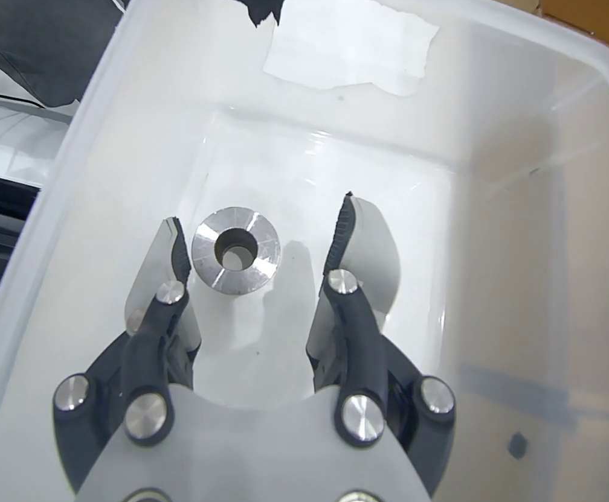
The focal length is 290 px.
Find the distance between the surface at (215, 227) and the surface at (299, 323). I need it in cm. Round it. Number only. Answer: 8
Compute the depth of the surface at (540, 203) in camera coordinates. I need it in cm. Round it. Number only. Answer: 14
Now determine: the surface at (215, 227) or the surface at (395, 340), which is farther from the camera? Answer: surface at (395, 340)
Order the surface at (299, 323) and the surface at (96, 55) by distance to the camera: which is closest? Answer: surface at (299, 323)
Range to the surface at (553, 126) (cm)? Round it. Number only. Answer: 14
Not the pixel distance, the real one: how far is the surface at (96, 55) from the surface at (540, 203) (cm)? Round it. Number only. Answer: 43
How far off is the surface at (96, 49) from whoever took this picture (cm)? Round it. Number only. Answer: 28
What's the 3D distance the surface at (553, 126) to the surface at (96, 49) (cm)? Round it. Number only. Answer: 42
